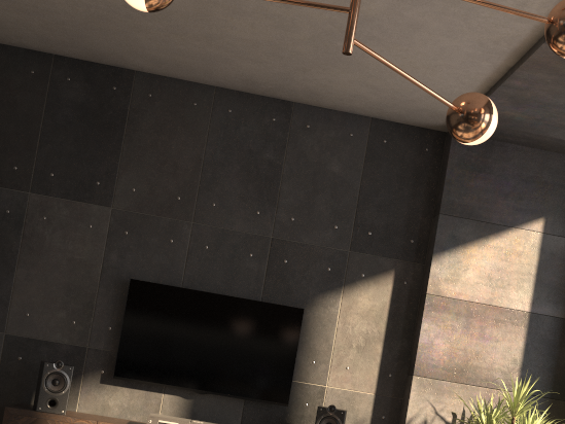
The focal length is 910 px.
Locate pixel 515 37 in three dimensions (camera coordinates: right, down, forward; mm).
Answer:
(1258, -931, 5061)

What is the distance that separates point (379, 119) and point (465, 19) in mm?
2036

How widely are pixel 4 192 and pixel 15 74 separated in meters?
0.85

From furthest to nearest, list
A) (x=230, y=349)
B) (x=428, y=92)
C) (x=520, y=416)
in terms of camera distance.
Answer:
(x=230, y=349) → (x=520, y=416) → (x=428, y=92)

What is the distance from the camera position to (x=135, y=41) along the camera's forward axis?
20.6 ft

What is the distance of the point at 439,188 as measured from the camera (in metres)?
6.82

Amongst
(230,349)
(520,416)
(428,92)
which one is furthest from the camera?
(230,349)

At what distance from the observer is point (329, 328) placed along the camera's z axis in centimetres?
666

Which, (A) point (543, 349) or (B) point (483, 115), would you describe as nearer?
(B) point (483, 115)

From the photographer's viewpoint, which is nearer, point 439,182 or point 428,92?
point 428,92

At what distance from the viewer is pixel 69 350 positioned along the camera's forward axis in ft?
21.4

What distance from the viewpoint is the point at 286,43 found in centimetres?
579

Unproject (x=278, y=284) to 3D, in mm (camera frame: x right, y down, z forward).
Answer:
(-30, 532, 6690)

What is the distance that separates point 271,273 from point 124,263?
3.49 ft

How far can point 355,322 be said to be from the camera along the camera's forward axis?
263 inches

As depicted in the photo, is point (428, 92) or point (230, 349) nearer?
point (428, 92)

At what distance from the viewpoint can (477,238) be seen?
6656 mm

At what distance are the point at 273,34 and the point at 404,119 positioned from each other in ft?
5.15

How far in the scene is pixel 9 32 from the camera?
6.56m

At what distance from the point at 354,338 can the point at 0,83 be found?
312 cm

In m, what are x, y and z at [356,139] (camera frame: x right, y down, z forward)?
(0.55, -0.53, 6.91)

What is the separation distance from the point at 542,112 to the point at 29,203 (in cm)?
360

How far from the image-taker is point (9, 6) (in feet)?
19.9
